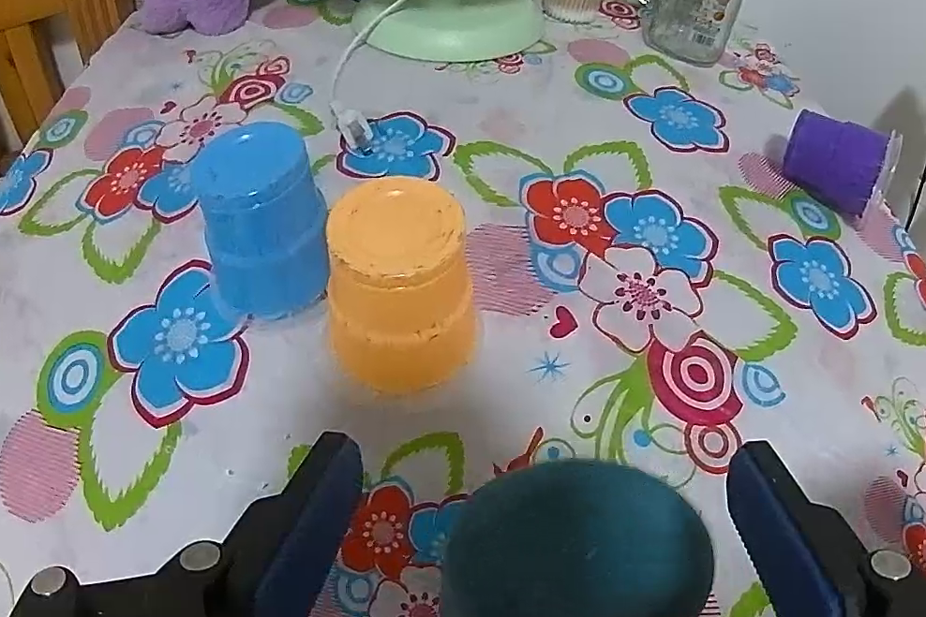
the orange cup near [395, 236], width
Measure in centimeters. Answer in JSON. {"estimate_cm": 5.6}
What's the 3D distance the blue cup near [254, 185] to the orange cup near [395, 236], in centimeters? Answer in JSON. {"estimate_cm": 6.7}
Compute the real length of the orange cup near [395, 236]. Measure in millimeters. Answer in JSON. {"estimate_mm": 91}
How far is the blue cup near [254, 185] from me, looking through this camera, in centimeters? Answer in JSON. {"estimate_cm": 21.2}
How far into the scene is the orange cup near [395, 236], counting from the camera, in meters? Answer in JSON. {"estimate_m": 0.206}
